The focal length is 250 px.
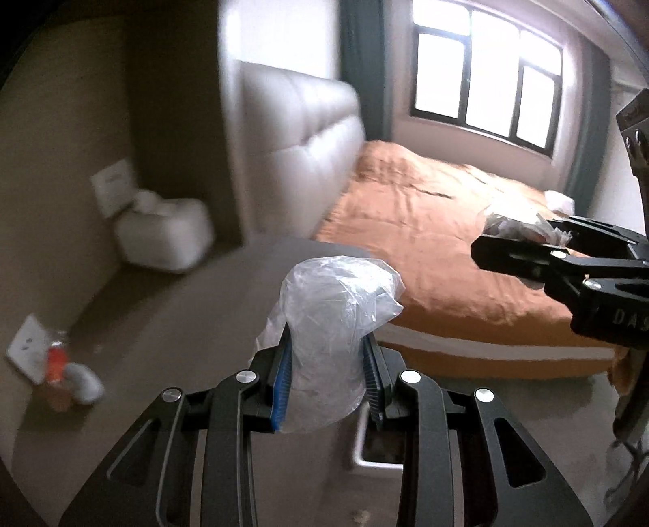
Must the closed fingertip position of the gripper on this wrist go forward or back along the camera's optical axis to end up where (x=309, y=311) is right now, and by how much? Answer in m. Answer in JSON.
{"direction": "back", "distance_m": 0.029}

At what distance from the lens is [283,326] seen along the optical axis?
0.106 meters

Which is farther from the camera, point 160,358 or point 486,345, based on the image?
point 486,345

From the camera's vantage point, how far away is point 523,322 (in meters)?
0.628

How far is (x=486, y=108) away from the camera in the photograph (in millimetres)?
1617

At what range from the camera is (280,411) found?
7.0 centimetres

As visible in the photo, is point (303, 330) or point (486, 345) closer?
point (303, 330)

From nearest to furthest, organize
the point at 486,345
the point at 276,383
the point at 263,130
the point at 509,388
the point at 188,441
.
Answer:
the point at 188,441 → the point at 276,383 → the point at 263,130 → the point at 486,345 → the point at 509,388

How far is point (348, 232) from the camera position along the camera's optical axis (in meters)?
0.916

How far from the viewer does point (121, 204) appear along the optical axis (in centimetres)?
33.2

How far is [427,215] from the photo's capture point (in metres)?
1.061

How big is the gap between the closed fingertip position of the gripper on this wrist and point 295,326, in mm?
34

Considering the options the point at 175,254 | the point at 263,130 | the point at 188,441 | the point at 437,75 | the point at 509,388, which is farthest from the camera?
the point at 437,75

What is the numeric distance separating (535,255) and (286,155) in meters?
0.637

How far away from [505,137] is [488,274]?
1.967m

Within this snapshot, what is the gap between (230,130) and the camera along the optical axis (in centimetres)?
29.4

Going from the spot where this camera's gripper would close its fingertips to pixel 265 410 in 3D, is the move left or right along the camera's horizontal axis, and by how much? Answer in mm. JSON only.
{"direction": "left", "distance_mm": 18}

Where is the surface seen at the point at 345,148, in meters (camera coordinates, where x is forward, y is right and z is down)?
(1.175, 0.104, -0.629)

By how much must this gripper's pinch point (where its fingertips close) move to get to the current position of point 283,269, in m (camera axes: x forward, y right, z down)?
(0.236, -0.062, -0.037)

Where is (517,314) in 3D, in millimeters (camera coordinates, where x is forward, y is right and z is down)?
(639, 638, 146)

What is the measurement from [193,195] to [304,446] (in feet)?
1.325

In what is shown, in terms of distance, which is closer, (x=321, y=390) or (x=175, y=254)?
(x=321, y=390)

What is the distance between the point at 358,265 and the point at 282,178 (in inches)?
22.05

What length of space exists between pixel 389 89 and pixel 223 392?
2.371m

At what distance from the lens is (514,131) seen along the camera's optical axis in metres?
1.608

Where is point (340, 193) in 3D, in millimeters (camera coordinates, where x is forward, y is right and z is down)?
(1061, 66, -339)

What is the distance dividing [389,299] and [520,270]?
0.069 metres
